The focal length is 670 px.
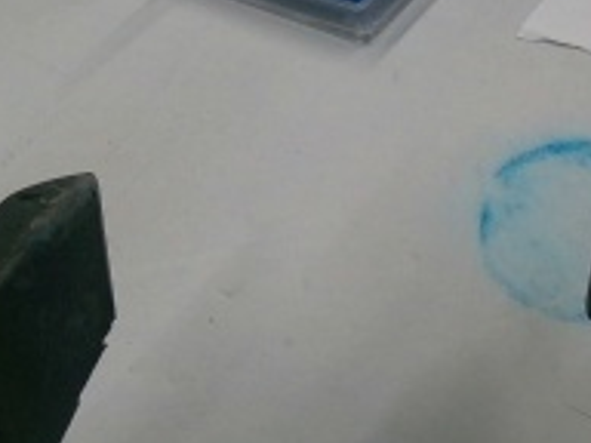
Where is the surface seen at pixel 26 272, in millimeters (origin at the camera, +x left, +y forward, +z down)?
(32, 80, 6)

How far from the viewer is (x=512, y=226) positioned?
0.153 meters

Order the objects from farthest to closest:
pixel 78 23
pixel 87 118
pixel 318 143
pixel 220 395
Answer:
1. pixel 78 23
2. pixel 87 118
3. pixel 318 143
4. pixel 220 395

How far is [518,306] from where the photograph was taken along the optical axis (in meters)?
0.141

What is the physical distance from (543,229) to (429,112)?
47 millimetres

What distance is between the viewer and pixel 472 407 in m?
0.131

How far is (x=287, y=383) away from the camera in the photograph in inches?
5.69

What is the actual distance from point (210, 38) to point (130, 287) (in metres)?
0.094

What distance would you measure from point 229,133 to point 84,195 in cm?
9.8

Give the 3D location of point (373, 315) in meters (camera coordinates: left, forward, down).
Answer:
(-0.018, 0.149, 0.021)

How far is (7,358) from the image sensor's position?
0.243 ft

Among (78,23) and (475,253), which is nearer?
(475,253)

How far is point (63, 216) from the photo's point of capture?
0.092 metres

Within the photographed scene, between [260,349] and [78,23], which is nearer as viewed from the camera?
[260,349]

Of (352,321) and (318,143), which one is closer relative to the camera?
(352,321)

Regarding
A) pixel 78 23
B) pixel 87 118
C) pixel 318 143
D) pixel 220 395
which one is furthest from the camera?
pixel 78 23

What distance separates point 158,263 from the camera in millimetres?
173

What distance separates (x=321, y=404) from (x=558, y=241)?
0.210ft

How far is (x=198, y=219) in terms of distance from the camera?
7.02 inches

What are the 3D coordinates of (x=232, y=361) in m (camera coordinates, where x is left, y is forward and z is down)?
(0.014, 0.151, 0.032)

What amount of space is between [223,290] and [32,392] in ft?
0.280

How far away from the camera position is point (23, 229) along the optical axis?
0.282 ft

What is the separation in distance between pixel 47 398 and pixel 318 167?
0.357 feet
